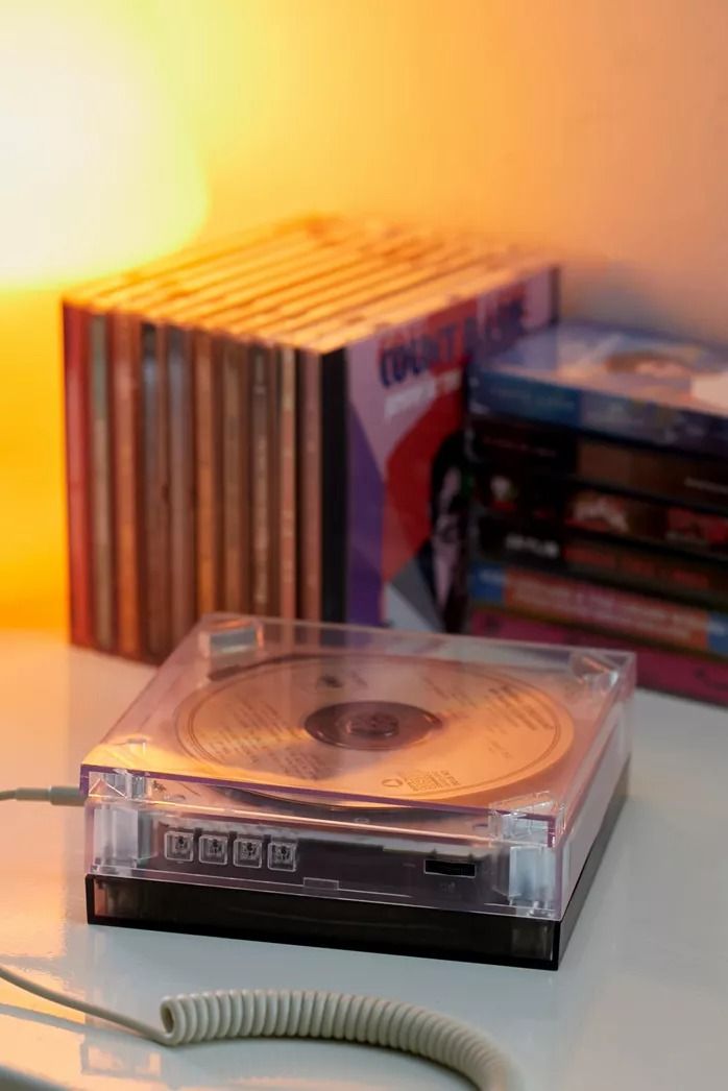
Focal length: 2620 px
- Find the distance between the black base of cd player and the camera. (in centimetres) Leave out the unit.
= 73.7
- Find the distance between the transparent plastic lid and the camera. (in centimetres) Leave out the unit.
= 78.8
- Find the distance between the stack of cd cases at [282, 426] and the camera. (in centimetres) Leave out the unit.
= 89.2
- Find the distance between the row of control buttons and the camera. (in centimetres) Leave out the unit.
= 74.0
- Find the distance between the compact disc and the camera. (in centimetres) Leave out the unit.
= 78.3
- Length of the row of control buttons (longest side)? (in centimetres) Leave out the unit.
= 3.7
